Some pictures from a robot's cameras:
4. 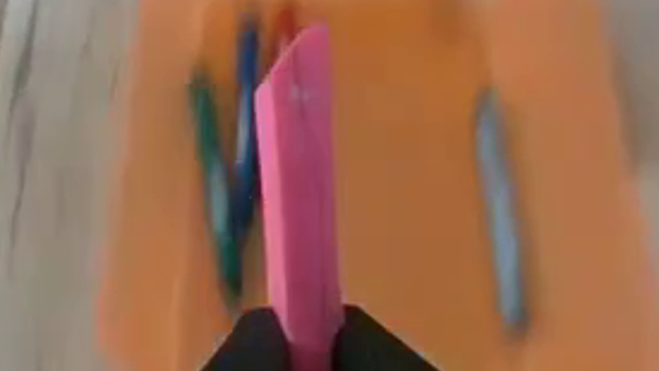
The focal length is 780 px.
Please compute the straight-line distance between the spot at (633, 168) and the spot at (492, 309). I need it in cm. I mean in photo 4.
~7.2 cm.
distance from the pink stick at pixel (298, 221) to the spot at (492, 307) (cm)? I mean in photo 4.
~16.2 cm.
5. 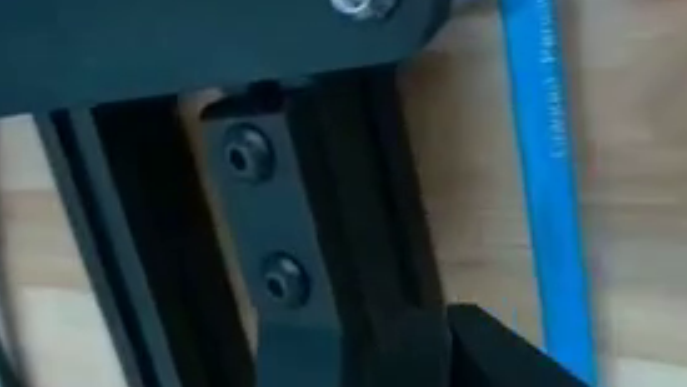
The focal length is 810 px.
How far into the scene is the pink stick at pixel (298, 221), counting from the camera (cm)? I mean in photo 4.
~9.7 cm.
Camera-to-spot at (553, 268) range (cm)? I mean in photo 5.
~12.3 cm.
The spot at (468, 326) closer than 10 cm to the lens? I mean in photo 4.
Nope.
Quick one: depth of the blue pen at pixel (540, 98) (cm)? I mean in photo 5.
~11.4 cm.
